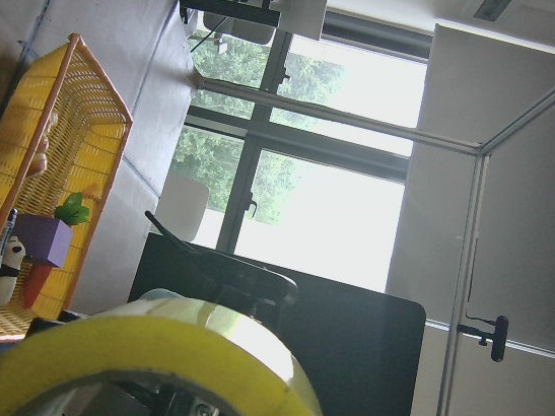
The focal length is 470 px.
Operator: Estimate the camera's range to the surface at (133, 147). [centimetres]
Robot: 108.0
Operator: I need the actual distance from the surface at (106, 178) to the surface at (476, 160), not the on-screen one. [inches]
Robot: 43.1
